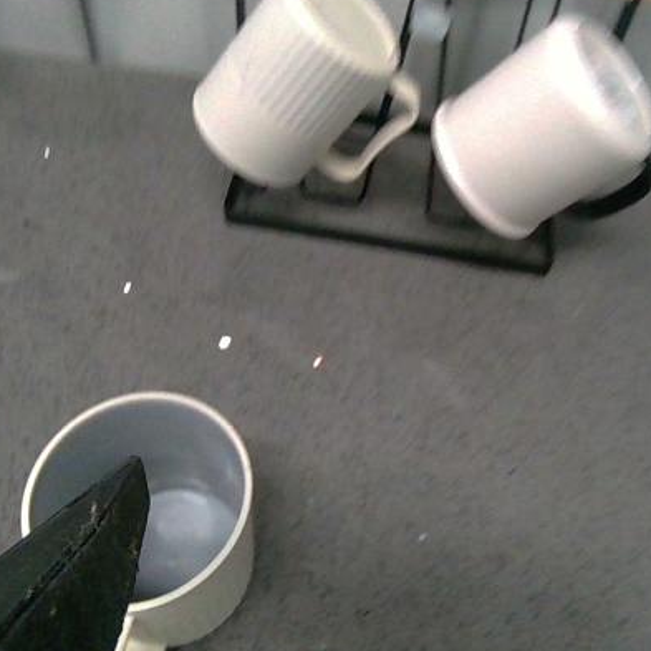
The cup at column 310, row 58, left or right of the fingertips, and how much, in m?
The TCP must translate sideways to align with the cup at column 310, row 58, by 0.031 m left.
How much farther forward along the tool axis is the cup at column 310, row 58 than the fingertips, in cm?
Counting only the direction the gripper points, the cup at column 310, row 58 is ahead of the jaw tips by 27.6 cm.
